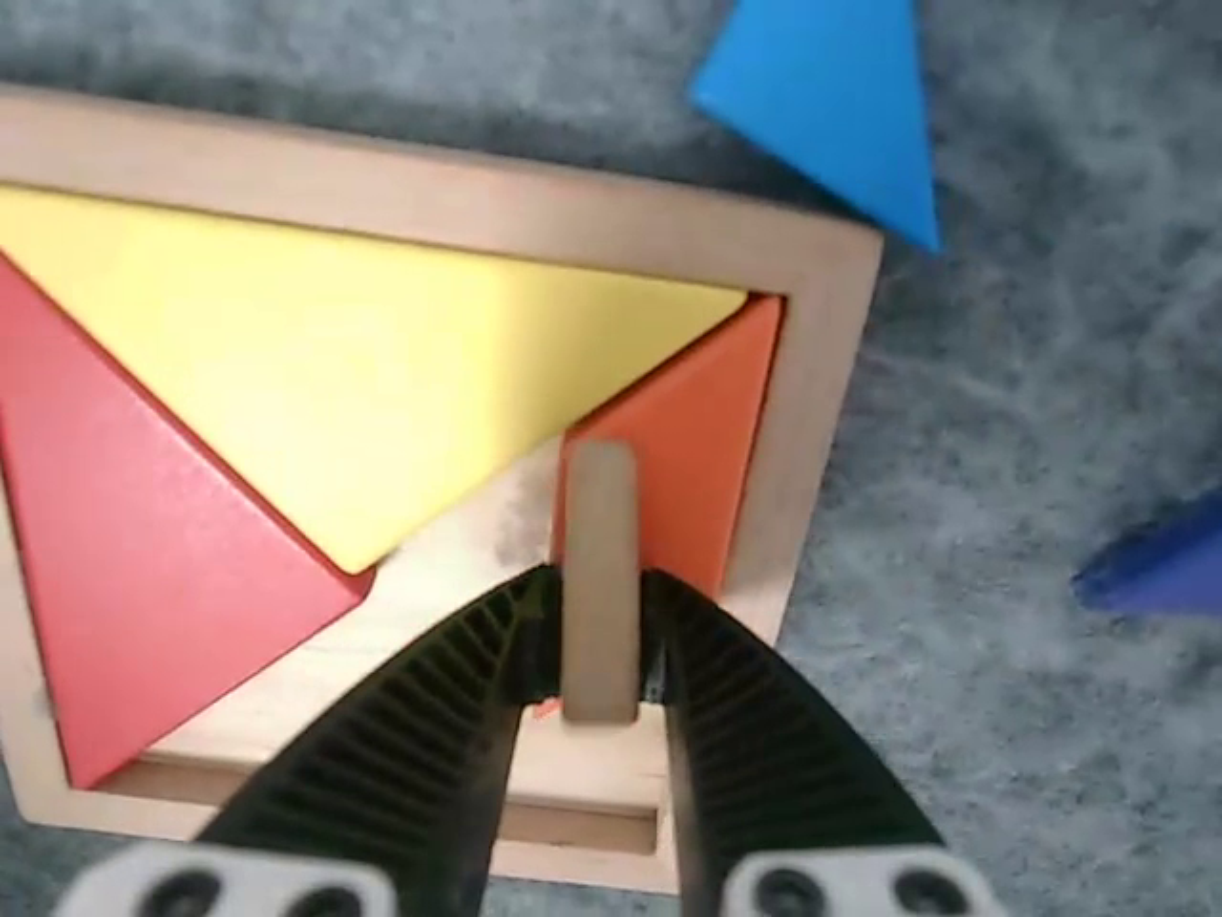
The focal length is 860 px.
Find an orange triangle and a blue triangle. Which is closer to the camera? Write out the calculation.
Orange triangle: at (705, 446), depth ≈ 11.8 cm
Blue triangle: at (841, 106), depth ≈ 9.7 cm
Compare the depths: 9.7 < 11.8
Answer: blue triangle
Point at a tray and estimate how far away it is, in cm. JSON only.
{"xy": [825, 383], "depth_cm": 11.5}
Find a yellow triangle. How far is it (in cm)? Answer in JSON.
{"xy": [365, 344], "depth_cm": 11.3}
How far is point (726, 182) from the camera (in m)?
0.11
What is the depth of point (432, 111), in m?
0.11
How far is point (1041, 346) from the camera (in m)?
0.12
